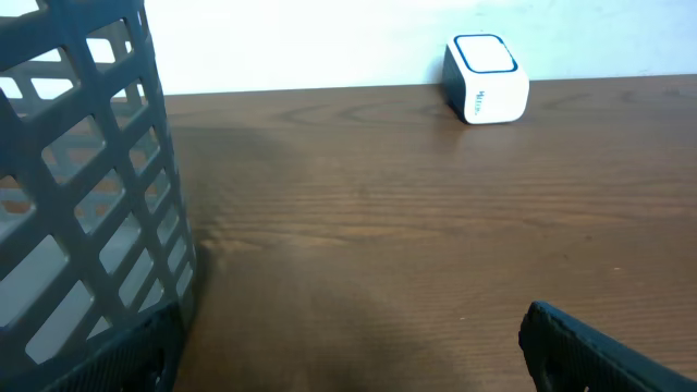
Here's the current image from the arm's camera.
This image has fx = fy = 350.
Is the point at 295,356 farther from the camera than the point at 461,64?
No.
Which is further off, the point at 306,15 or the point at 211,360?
The point at 306,15.
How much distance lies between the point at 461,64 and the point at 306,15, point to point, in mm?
227 millimetres.
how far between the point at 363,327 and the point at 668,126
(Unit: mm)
512 millimetres.
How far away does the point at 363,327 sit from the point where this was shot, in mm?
246 millimetres.
